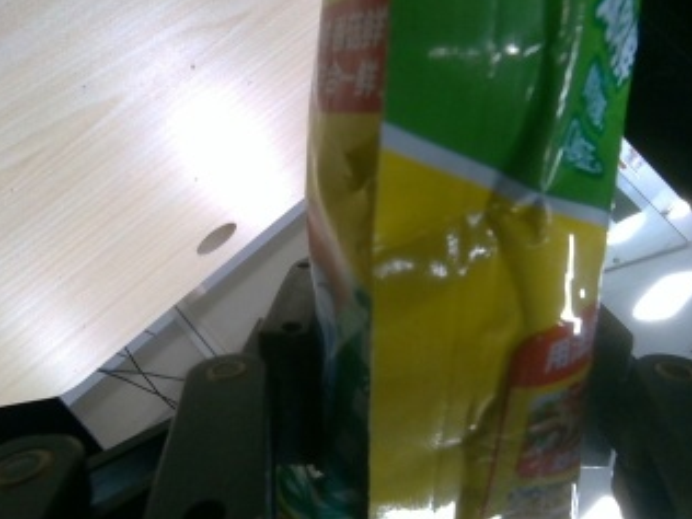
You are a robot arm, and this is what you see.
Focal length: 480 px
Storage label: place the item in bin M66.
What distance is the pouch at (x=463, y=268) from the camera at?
6.0 cm
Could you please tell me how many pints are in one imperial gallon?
There are eight pints in one imperial gallon.
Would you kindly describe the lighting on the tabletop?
Bright, with a strong glare spot
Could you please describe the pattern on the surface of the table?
Light wood grain
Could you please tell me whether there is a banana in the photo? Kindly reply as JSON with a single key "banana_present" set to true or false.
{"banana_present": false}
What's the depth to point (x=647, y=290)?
261.0 cm
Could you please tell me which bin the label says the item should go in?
The item should go in bin M66.
